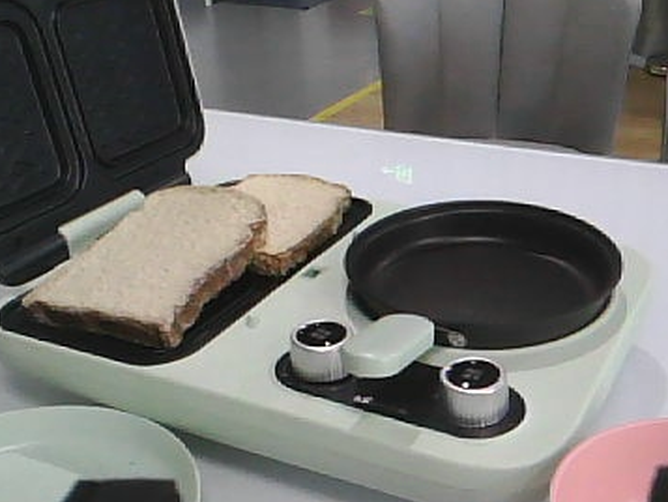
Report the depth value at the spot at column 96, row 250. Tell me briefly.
58 cm or so.

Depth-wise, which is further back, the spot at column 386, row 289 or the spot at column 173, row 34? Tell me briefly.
The spot at column 173, row 34, by depth.

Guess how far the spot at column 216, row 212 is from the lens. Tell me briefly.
Close to 59 cm.

